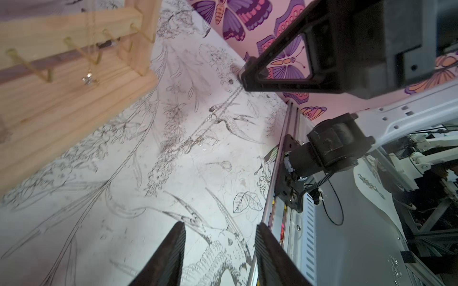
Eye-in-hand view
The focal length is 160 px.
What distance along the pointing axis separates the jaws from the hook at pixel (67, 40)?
10 centimetres
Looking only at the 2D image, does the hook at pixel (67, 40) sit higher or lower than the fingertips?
higher
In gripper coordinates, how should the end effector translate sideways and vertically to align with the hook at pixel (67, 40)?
left 13 centimetres and up 10 centimetres
